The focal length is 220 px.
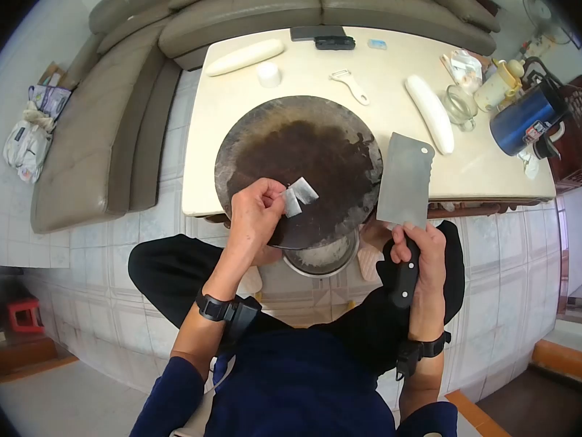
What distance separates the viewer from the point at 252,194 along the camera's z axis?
12.01 inches

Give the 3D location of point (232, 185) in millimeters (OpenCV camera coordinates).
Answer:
(-106, -62, 398)

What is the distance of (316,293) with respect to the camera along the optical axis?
0.843 meters

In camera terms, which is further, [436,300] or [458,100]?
[458,100]

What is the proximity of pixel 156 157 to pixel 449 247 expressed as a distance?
46.99 inches

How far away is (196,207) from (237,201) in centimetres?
18.5

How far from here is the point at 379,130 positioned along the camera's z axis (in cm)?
42.8

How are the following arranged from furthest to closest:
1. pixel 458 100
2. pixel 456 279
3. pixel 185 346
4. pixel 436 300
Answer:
pixel 458 100, pixel 456 279, pixel 185 346, pixel 436 300

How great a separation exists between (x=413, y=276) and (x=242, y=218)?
248mm

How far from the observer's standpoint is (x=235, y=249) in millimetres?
298

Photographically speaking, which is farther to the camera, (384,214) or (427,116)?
(427,116)

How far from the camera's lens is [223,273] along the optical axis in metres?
0.296

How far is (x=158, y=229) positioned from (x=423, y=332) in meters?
1.109

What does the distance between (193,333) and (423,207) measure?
1.305 ft

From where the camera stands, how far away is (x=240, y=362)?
306 mm

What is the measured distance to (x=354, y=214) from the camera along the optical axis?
0.369 meters

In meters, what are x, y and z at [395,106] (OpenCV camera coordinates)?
(0.241, -0.264, 0.433)

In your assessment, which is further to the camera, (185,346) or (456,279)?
(456,279)

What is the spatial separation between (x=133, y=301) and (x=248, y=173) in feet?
3.558

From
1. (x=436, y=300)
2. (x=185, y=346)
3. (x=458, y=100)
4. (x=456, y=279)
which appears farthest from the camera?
(x=458, y=100)

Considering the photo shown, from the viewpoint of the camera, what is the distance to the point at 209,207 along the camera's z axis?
44.3cm

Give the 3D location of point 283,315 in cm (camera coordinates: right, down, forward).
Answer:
(-3.0, 38.7, 84.2)

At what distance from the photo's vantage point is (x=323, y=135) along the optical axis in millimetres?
401
